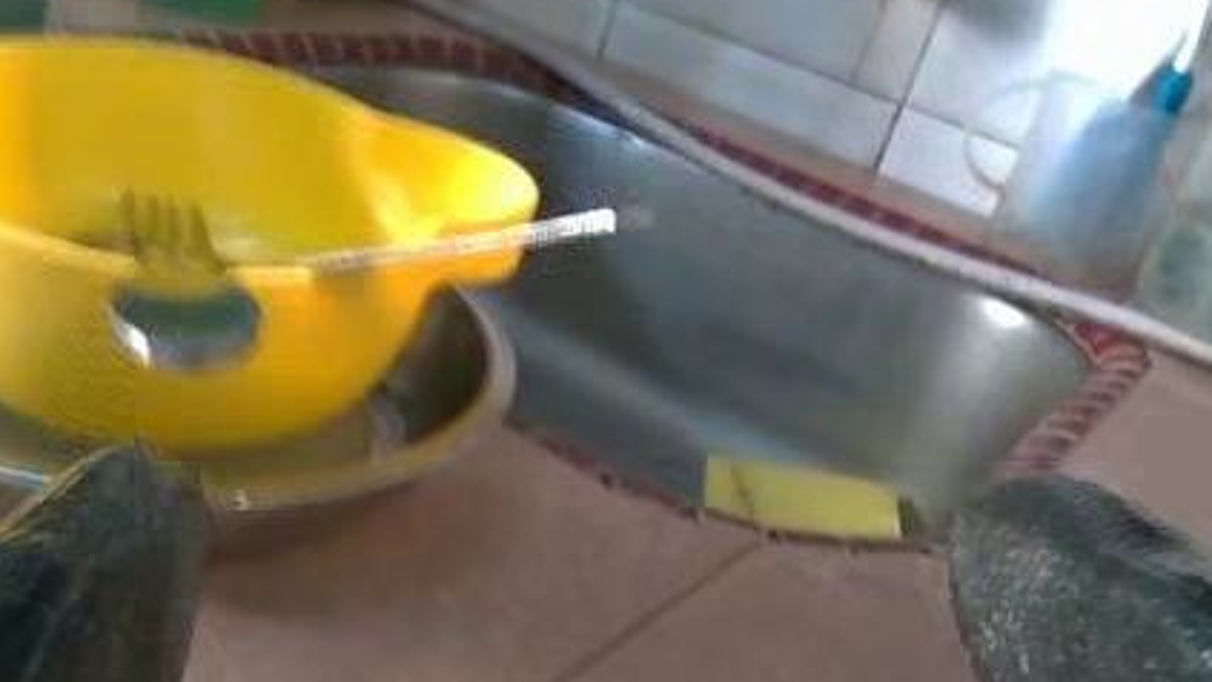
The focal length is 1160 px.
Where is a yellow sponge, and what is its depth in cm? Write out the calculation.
Location: (783, 497)
Edges: (706, 481), (899, 520)
Size in the image = sqrt((899 - 706)**2 + (520 - 481)**2) = 197 px
Physical size ~ 9.4 cm
Depth = focal length * physical size / size in the image = 1160 * 9.4 / 197 = 55.4 cm
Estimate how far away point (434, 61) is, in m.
0.65
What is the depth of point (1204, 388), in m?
0.45
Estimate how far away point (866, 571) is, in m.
0.27
